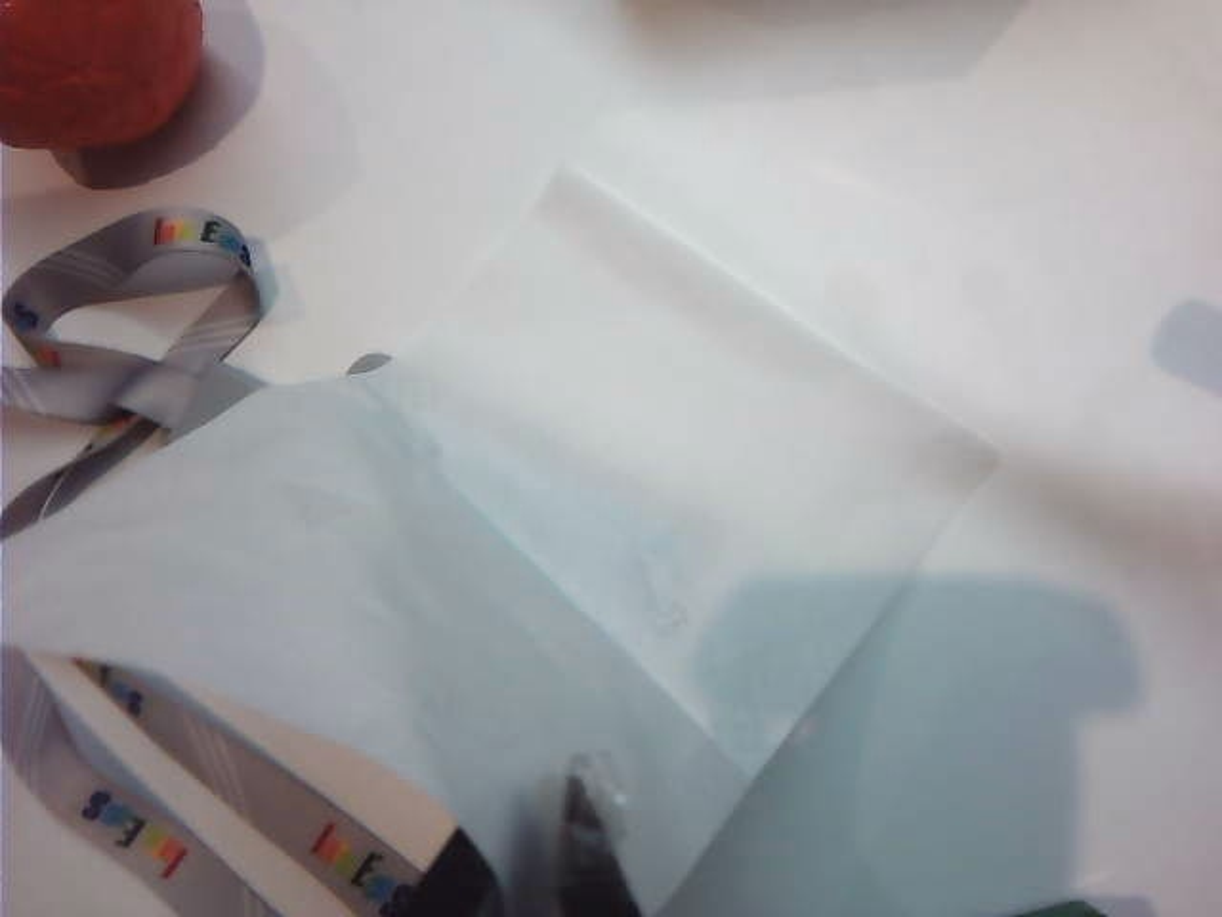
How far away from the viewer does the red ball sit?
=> ~21.5 centimeters
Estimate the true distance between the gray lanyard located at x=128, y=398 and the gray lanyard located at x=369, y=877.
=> ~13.3 centimeters
